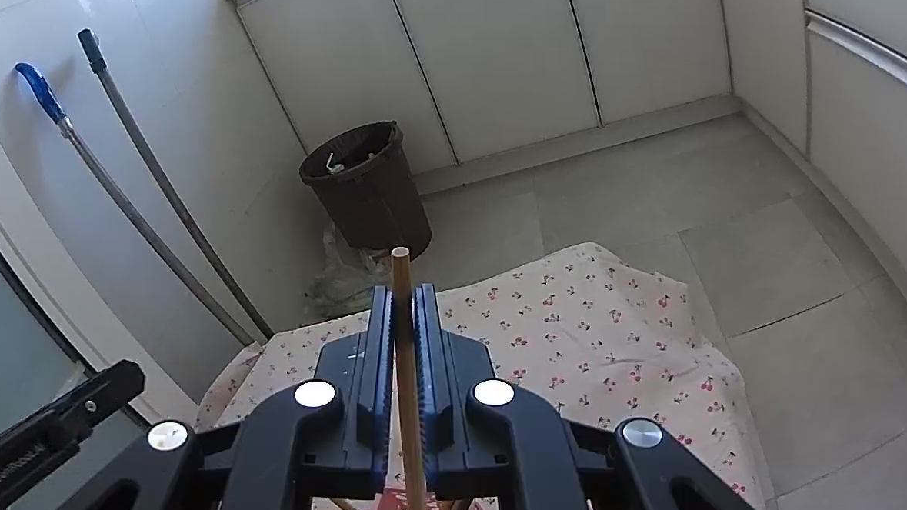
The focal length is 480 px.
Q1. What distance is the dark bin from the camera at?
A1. ~107.0 centimetres

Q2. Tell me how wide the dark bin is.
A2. ~21.6 centimetres

